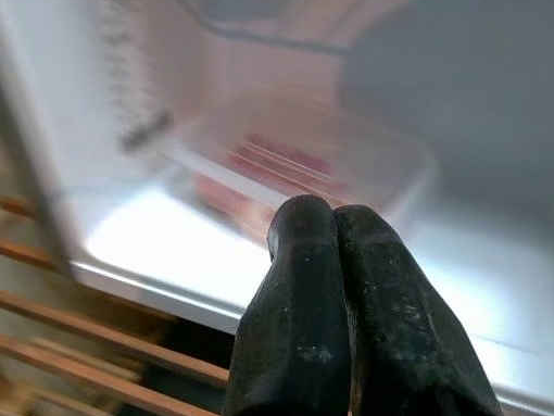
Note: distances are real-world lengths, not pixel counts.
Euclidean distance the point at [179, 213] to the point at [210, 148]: 2.1 inches.
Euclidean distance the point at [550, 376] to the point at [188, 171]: 10.3 inches.
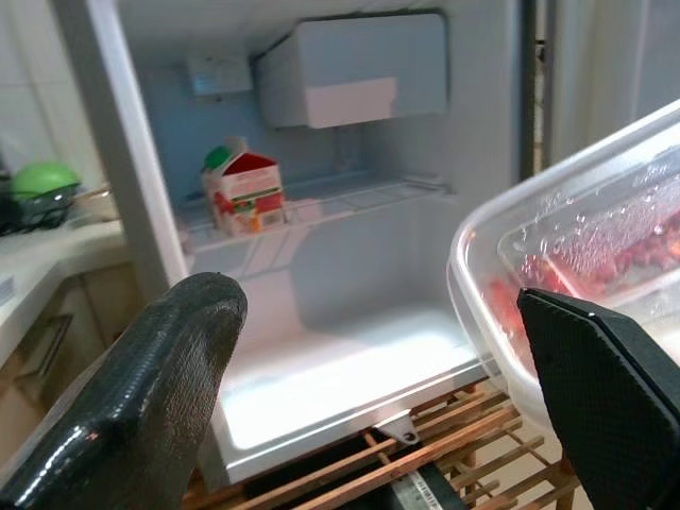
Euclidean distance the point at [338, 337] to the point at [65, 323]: 16.9 inches.
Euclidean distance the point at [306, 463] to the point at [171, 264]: 10.1 inches.
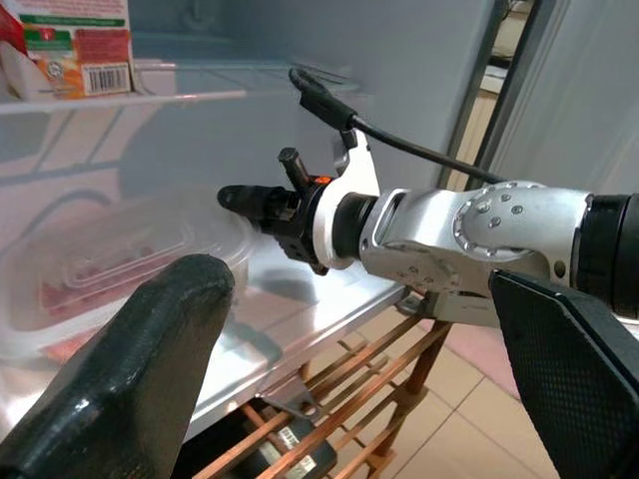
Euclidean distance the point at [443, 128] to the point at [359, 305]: 7.1 inches.
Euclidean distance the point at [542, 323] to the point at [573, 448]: 0.9 inches.
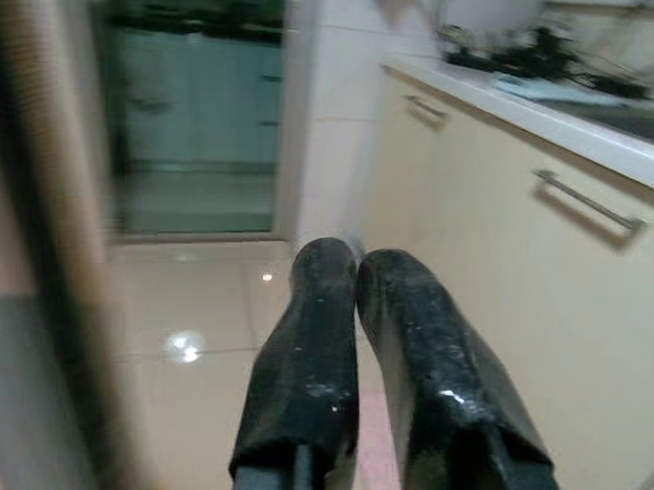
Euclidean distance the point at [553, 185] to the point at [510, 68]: 21.4 inches.
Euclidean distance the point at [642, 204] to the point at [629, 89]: 20.0 inches.
